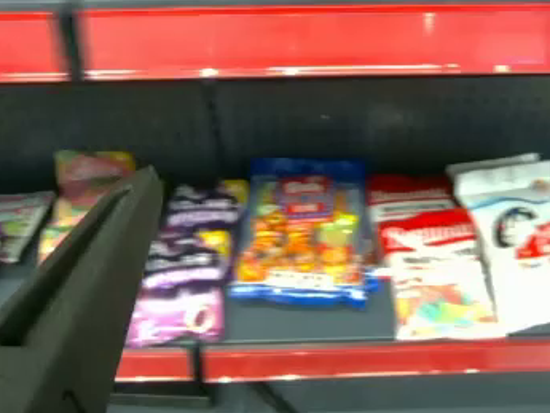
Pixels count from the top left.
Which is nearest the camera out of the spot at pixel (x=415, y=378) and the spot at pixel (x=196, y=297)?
The spot at pixel (x=196, y=297)
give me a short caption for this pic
Colorful bags of treats lined up on a dark store shelf with red edging.
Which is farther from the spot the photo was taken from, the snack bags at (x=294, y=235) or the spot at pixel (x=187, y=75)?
The snack bags at (x=294, y=235)
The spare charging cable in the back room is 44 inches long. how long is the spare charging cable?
44 inches
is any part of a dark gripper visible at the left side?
Yes, a dark gripper finger juts in at the lower left.
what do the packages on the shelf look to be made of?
They look like thin, glossy plastic film.
